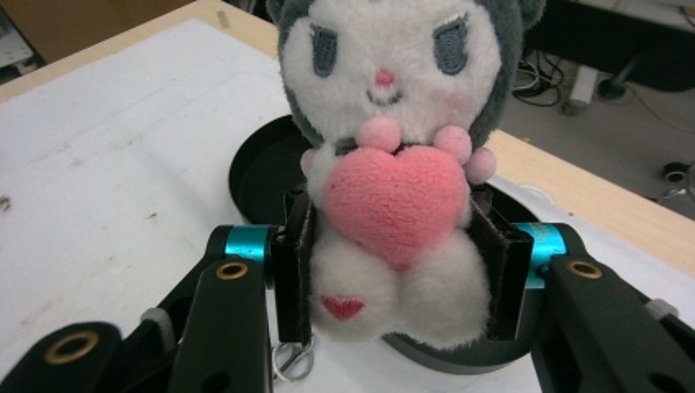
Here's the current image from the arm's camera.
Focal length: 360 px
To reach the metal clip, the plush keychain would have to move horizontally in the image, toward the left.
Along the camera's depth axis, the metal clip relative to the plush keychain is farther.
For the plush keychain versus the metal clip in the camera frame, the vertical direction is up.
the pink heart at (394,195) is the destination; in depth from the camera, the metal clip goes closer
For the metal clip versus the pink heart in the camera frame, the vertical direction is down.
